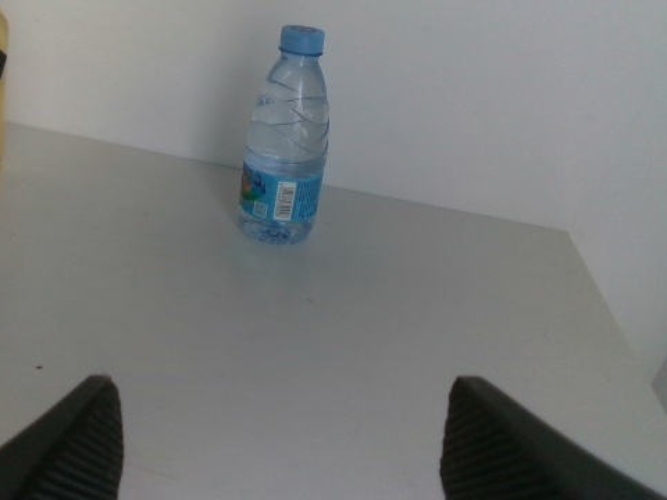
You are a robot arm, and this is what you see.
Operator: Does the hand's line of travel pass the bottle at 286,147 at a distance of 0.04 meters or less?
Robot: yes
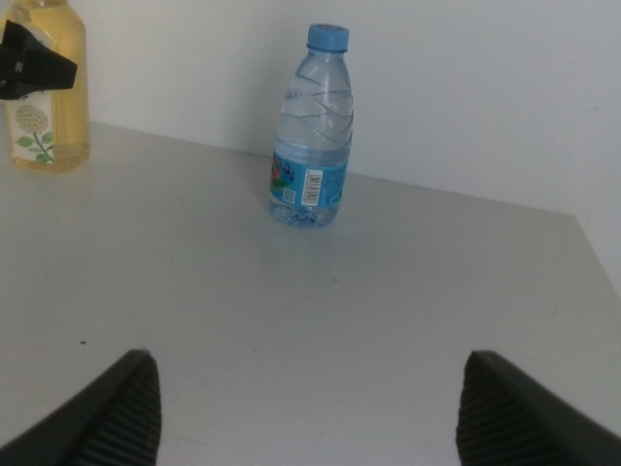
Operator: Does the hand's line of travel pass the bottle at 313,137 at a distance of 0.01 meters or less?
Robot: no
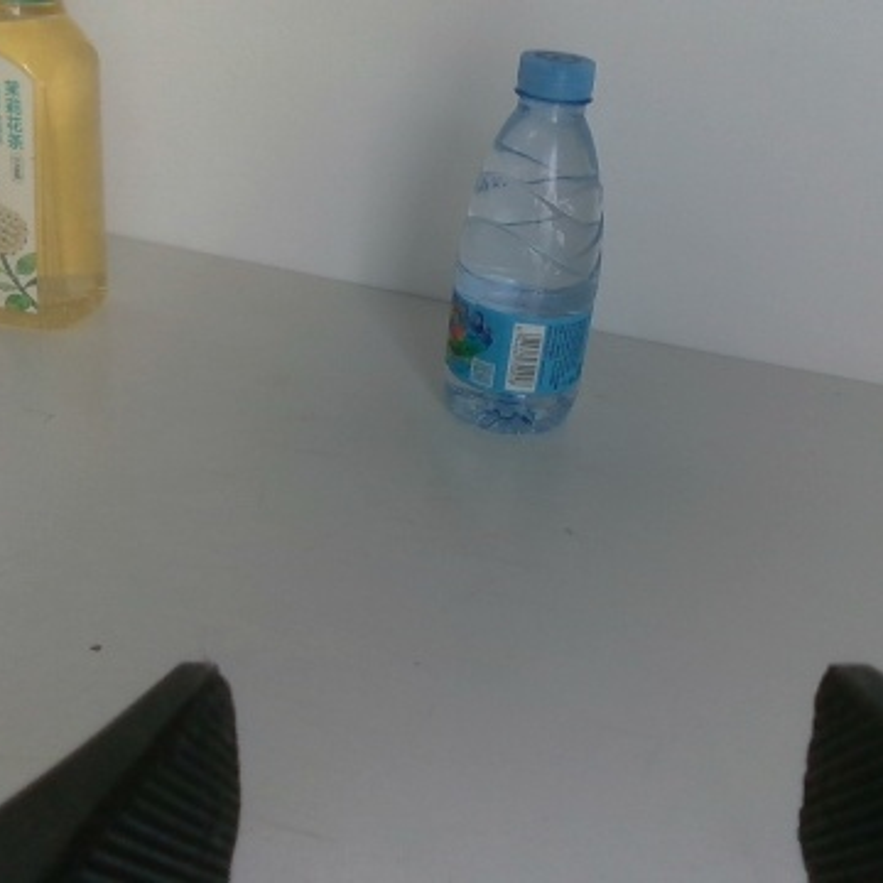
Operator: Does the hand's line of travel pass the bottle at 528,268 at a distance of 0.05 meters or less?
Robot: yes
